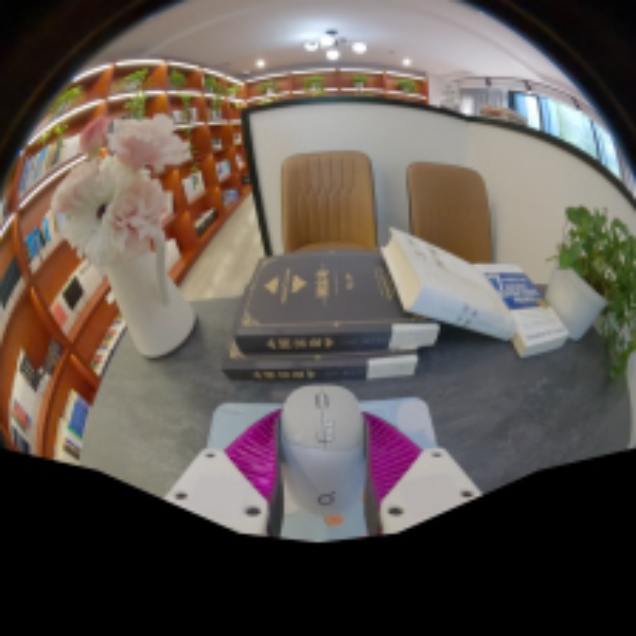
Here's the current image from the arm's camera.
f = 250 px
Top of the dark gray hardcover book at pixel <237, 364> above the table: 3 cm
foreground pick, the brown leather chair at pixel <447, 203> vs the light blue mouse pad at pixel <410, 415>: The light blue mouse pad
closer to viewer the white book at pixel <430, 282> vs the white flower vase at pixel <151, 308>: The white book
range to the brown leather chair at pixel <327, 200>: 101 cm
